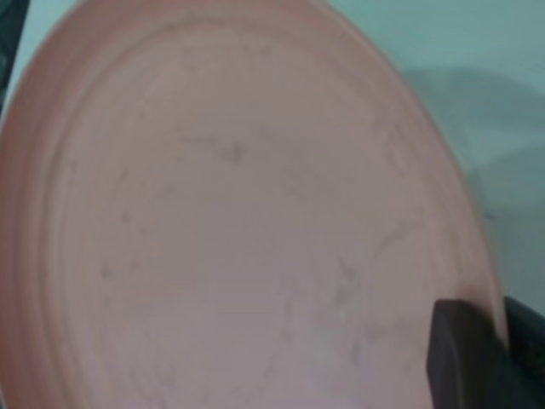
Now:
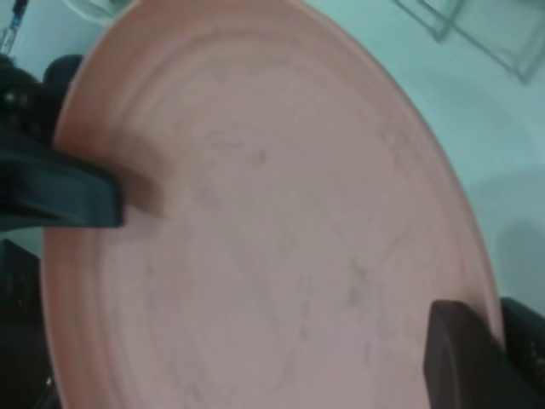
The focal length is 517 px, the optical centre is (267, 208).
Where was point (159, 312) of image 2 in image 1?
out of view
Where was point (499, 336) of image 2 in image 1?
on the gripper
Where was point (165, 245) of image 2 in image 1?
out of view
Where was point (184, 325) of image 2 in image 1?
out of view
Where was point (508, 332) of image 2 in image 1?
on the gripper
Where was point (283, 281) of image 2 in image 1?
out of view
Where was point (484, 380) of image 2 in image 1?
on the gripper
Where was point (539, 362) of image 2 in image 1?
on the gripper
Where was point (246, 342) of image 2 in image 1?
out of view
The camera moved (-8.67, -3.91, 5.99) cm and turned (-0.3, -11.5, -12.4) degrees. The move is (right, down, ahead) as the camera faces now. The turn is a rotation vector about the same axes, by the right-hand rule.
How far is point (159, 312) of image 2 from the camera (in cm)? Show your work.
In image 1: out of view, so can't triangulate
Depth ≈ 20.5 cm
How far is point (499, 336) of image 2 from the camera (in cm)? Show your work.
In image 1: it moves with the camera, so can't triangulate
Depth ≈ 11.3 cm
